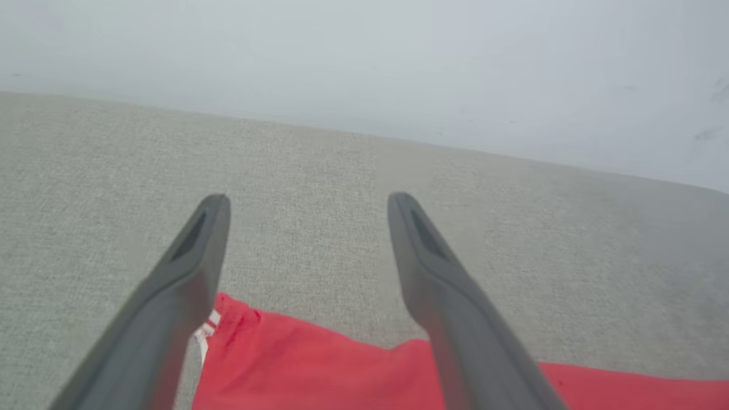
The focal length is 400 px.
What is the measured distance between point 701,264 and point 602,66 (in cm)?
35.0

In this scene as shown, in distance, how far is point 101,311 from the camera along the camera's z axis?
0.713ft

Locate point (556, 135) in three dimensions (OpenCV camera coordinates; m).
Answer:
(0.323, -0.119, 0.703)

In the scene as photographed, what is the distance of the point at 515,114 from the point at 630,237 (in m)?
0.303

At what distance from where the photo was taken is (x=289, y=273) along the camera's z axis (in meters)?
0.275

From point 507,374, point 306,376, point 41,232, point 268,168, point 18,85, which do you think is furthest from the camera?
point 18,85

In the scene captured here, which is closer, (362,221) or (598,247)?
(362,221)

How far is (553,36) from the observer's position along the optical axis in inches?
23.17

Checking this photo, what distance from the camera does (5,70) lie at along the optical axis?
50.0 centimetres

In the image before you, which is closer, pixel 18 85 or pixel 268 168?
pixel 268 168

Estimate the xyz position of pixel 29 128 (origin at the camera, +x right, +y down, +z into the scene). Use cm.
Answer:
(-30.9, -7.0, 33.3)

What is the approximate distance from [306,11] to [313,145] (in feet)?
0.715

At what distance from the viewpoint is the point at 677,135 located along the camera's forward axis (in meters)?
0.736

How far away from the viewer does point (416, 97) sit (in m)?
0.618

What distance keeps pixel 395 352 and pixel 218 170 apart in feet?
0.701

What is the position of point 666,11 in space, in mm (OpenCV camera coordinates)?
(435, -279, 588)

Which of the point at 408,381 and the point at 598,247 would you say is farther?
the point at 598,247

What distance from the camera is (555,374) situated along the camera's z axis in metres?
0.268

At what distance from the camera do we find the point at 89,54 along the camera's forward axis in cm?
50.6

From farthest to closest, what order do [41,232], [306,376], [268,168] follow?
[268,168] > [41,232] > [306,376]

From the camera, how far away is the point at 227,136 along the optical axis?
402mm

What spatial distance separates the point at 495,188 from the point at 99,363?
41.3cm

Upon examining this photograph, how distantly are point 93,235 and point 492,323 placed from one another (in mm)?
274
